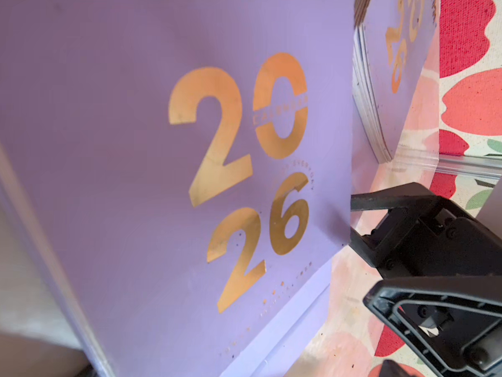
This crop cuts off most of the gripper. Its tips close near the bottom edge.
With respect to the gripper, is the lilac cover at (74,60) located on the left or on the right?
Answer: Left
